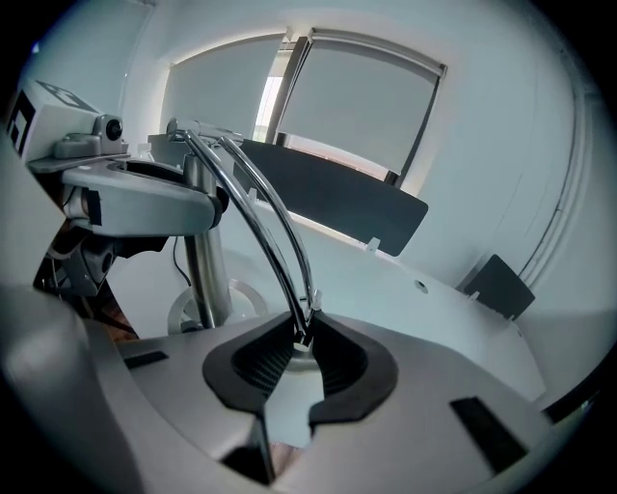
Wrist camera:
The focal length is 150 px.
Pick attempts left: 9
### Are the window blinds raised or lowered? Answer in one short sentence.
The blinds are mostly lowered.

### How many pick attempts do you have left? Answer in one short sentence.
I have 9 pick attempts left.

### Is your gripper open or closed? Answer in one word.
Closed

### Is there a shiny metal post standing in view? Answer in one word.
Yes

### Depth of the surface at (257, 284) from the viewer? A rough figure will do. Don't use digits.
twenty-eight centimetres

